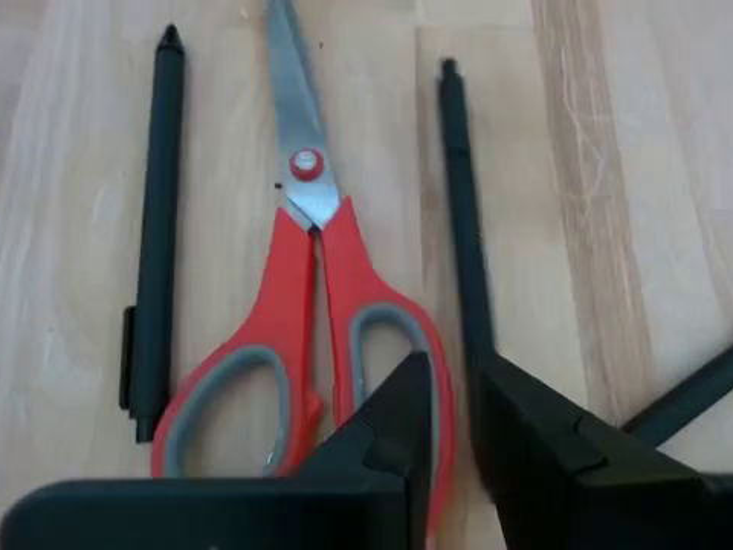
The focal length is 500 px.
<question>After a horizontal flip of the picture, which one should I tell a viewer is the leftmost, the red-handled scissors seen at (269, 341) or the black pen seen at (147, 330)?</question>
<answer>the red-handled scissors</answer>
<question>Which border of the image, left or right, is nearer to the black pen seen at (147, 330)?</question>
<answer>left</answer>
